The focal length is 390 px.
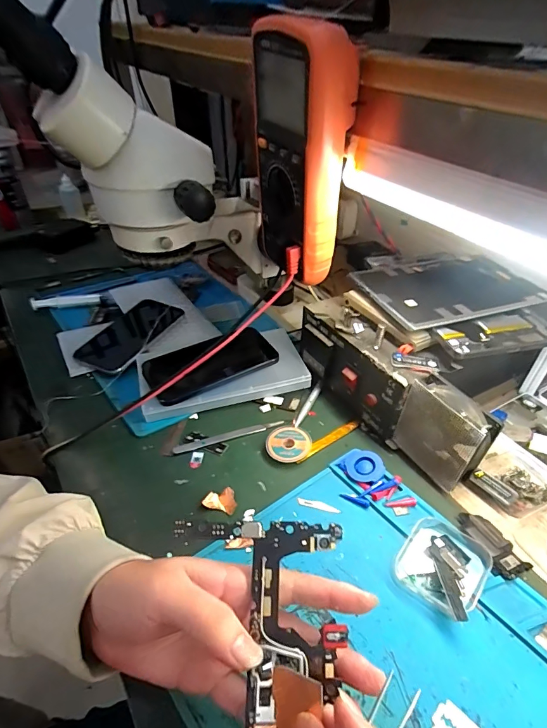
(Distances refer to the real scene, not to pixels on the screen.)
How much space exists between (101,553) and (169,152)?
0.347 metres

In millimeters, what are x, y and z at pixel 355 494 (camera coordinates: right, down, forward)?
(78, 126, 349)

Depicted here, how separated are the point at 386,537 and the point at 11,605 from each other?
273 millimetres

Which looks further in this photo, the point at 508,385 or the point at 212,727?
the point at 508,385

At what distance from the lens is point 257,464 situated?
0.385m

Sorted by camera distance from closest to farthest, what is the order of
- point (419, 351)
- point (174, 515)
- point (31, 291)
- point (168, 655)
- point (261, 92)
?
point (168, 655)
point (174, 515)
point (419, 351)
point (261, 92)
point (31, 291)

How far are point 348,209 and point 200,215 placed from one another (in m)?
0.432

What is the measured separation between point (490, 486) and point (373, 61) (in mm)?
351

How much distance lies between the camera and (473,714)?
21.2 centimetres

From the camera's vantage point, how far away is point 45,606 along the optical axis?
0.226 metres

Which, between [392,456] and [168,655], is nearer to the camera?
[168,655]

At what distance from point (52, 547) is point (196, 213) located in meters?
0.314

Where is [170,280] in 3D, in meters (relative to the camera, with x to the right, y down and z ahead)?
(-0.155, -0.117, 0.653)

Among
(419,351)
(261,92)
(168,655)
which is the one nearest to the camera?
(168,655)

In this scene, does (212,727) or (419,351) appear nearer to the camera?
(212,727)

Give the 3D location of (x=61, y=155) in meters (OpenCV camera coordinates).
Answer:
(-0.409, -0.391, 0.879)

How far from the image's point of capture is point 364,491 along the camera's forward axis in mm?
348

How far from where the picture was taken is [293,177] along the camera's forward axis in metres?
0.352

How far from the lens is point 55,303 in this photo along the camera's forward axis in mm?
610

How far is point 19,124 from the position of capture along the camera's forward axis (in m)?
1.071

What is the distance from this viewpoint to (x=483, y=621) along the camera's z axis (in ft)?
0.835

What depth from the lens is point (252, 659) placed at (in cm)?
17.6

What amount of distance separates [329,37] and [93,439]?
14.96 inches
